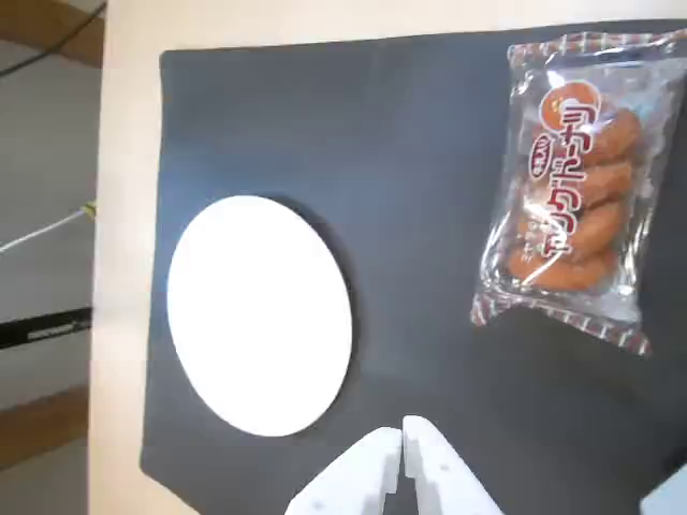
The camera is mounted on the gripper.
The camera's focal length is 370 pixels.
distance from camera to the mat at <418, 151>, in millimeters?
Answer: 238mm, roughly.
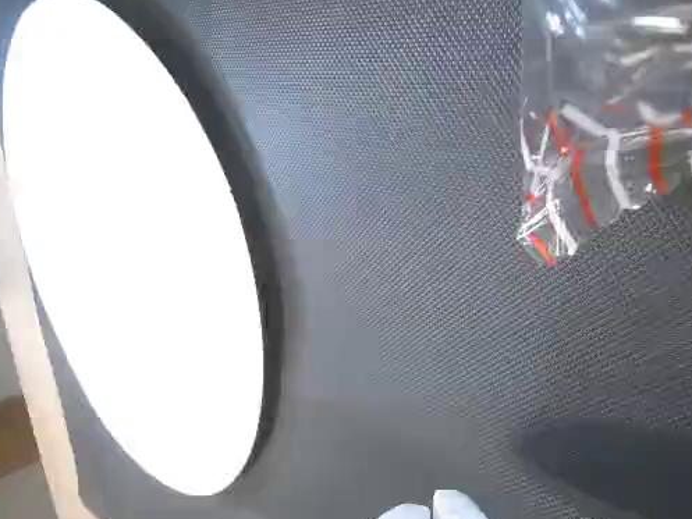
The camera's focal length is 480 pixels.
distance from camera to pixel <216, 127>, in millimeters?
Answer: 147mm, roughly.
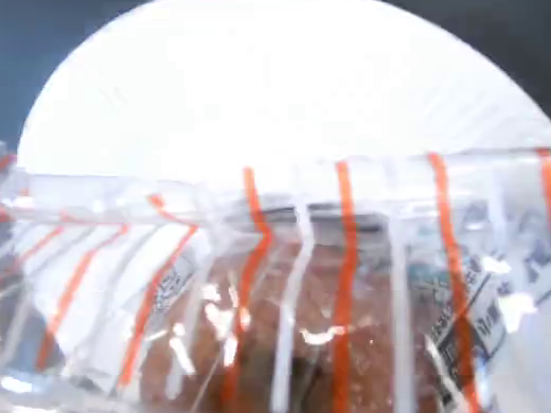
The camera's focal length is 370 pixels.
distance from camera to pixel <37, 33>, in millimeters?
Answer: 154mm, roughly.
